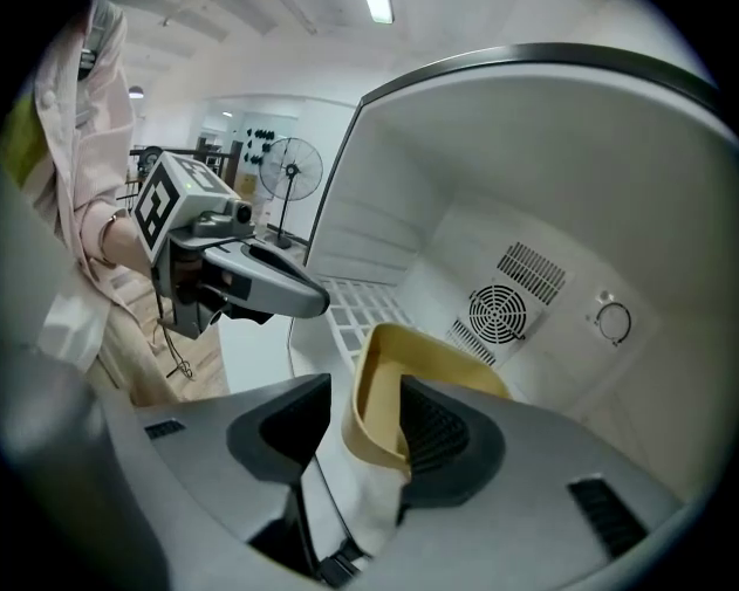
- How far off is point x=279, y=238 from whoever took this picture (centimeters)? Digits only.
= 234.7
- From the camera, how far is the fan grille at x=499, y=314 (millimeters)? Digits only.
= 210
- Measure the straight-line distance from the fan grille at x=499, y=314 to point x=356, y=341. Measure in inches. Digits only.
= 7.7
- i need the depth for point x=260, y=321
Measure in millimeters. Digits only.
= 176
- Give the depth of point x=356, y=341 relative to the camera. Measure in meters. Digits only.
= 0.190
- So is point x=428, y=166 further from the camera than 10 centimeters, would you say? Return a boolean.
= True
